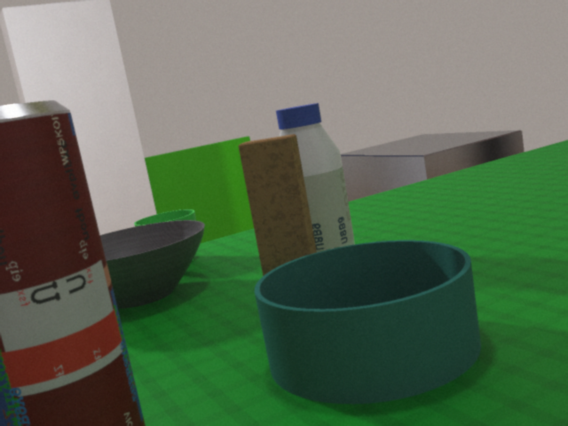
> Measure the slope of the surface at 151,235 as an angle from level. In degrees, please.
61 degrees
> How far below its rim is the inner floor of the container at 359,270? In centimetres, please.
4 cm
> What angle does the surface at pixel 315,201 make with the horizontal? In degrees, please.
90 degrees
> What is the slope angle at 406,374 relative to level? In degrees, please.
89 degrees
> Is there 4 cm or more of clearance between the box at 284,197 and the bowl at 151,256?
yes
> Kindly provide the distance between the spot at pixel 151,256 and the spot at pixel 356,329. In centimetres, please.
19 cm
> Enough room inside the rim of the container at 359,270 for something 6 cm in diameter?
yes
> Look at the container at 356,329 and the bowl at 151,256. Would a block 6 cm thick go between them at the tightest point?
yes
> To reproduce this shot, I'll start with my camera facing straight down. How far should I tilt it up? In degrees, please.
79 degrees
